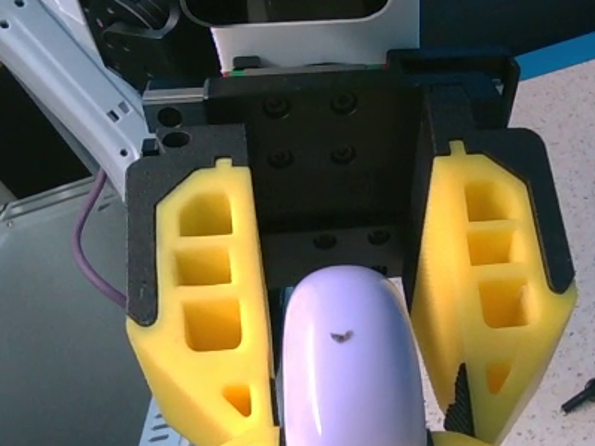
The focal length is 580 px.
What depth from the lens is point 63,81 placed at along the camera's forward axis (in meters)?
0.412

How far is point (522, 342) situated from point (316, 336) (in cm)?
4.8

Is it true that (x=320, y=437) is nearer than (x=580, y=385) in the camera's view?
Yes

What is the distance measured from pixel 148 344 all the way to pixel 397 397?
53mm

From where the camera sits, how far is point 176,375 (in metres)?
0.107

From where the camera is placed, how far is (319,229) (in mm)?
165

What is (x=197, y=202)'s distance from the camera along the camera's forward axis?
12.9cm

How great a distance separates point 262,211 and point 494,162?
6.4 centimetres

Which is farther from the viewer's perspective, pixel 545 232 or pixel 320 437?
pixel 545 232

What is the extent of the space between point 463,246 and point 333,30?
2.50 inches

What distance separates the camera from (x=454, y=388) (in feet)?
0.365

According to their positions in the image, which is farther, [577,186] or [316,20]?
[577,186]

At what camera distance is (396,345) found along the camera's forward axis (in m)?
0.081

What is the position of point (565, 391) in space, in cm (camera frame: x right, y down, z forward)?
(17.9, 11.2, 36.7)

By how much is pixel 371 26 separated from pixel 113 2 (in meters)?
0.147

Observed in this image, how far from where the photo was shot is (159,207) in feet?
0.418

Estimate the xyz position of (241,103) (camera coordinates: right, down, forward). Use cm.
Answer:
(-1.3, -2.8, 14.1)

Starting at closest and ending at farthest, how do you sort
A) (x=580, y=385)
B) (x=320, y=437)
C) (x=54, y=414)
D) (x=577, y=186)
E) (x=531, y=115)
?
(x=320, y=437) < (x=580, y=385) < (x=577, y=186) < (x=54, y=414) < (x=531, y=115)

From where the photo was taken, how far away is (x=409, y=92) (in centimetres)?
14.0

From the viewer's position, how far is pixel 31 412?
57.2 centimetres

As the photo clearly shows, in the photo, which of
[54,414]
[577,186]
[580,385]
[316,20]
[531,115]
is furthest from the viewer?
[531,115]

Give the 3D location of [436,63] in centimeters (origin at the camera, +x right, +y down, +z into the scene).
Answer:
(3.6, -4.1, 15.0)

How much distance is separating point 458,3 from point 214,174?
2.099ft
